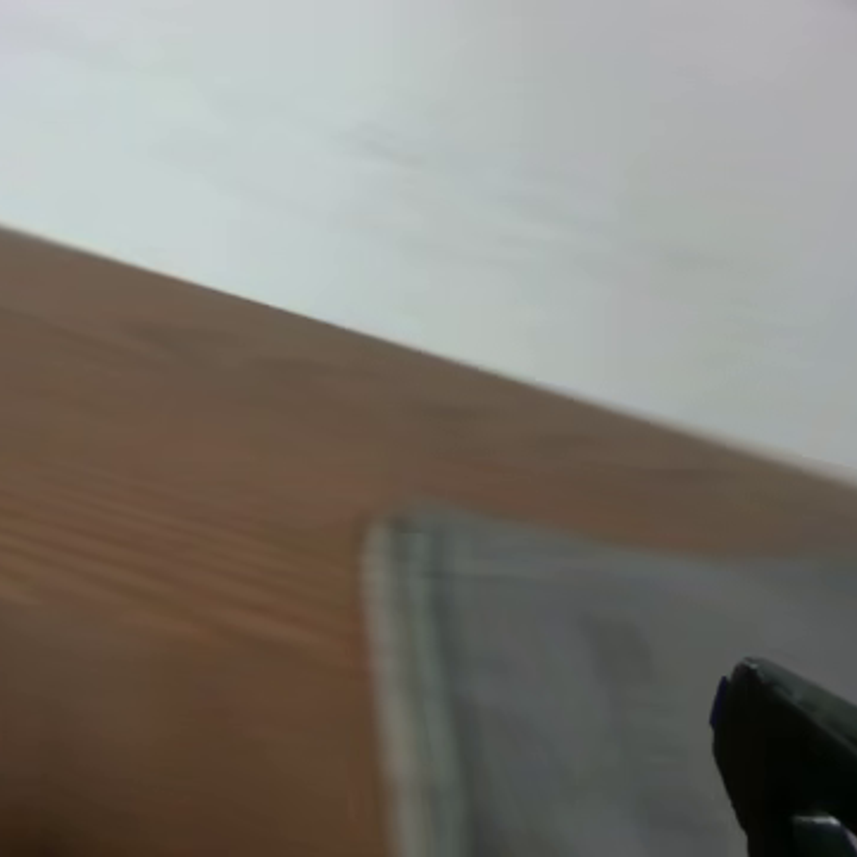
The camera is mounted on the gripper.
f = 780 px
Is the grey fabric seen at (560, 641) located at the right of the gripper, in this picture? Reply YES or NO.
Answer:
YES
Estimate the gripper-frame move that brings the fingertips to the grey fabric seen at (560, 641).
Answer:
4.2 inches right / 7.9 inches down / 9.4 inches forward
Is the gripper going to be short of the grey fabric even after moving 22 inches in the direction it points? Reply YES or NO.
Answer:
NO
